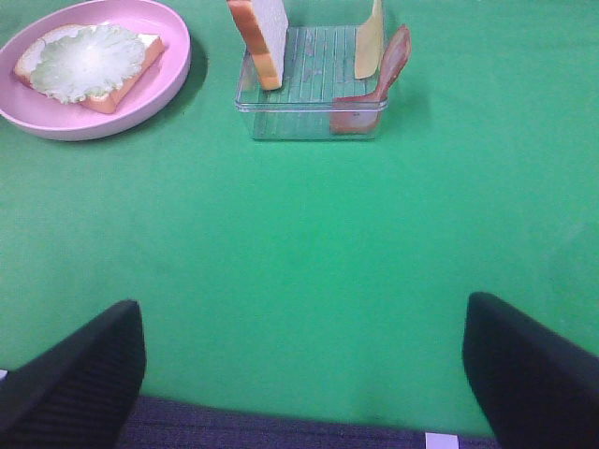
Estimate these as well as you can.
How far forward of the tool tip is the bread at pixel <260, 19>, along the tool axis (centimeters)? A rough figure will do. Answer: about 35 centimeters
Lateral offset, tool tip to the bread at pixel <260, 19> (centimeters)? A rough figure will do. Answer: 3 centimeters to the left
